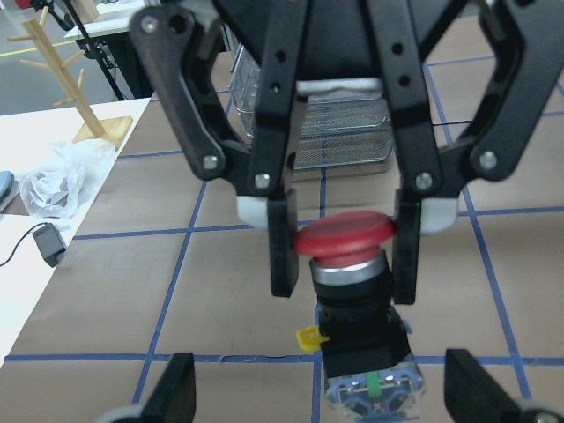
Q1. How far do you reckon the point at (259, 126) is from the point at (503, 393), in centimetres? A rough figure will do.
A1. 12 centimetres

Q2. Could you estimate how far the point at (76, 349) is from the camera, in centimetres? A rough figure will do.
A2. 61 centimetres

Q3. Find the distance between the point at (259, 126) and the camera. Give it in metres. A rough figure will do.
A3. 0.16 metres

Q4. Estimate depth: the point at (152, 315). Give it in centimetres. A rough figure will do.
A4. 62 centimetres

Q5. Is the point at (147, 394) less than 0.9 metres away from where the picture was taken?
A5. Yes

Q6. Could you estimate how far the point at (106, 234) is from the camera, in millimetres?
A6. 767 millimetres

